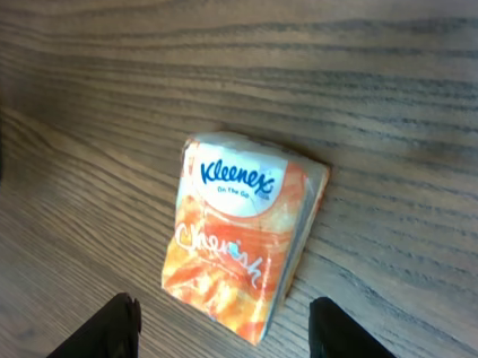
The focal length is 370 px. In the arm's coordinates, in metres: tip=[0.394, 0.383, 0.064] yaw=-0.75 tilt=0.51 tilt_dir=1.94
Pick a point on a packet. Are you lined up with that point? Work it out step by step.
Packet: at (252, 185)
Going straight down, the gripper lands at: (288, 253)
Gap right in the image ≈ -0.013 m
Gap up in the image ≈ 0.024 m
Image right, in the arm's axes = (cos(yaw), sin(yaw)) = (cos(-0.75), sin(-0.75)) = (0.732, -0.682)
Image up, in the arm's axes = (-sin(yaw), cos(yaw)) = (0.682, 0.732)
Move = gap right × image right + gap up × image up = -0.013 × (0.732, -0.682) + 0.024 × (0.682, 0.732) = (0.007, 0.026) m
New position = tip + move = (0.394, 0.383) + (0.007, 0.026) = (0.401, 0.409) m
Distance to move = √(0.007² + 0.026²) = 0.027 m
Lined up (within 0.02 m)? 0.027 ≥ 0.02, so no
